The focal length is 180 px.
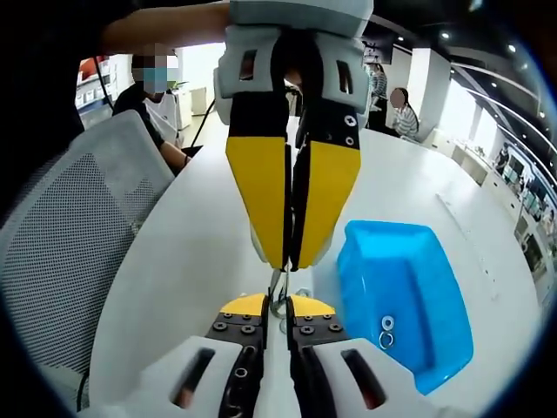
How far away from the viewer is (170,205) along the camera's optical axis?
0.774ft

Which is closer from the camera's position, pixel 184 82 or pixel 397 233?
pixel 397 233

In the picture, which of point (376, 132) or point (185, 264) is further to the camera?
point (376, 132)

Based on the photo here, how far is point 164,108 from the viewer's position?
1.980ft

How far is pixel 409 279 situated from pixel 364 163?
295 millimetres

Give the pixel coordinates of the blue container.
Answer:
(435, 288)

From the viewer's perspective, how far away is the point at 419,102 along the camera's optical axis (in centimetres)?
241.8

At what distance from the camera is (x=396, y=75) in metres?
2.503

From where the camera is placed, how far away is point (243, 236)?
208mm

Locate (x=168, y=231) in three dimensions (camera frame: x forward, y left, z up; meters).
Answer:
(0.200, 0.140, -0.023)

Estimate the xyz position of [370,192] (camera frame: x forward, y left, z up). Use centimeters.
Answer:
(29.7, -16.0, 3.5)

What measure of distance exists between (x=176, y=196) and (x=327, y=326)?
267 millimetres

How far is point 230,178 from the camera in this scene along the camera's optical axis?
29.2 centimetres

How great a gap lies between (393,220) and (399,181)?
0.505ft

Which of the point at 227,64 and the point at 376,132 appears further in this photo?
the point at 376,132

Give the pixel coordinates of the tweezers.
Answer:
[277, 288]

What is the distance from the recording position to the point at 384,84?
1.524 metres

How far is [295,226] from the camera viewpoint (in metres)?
0.075

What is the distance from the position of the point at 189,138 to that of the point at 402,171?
280.2cm
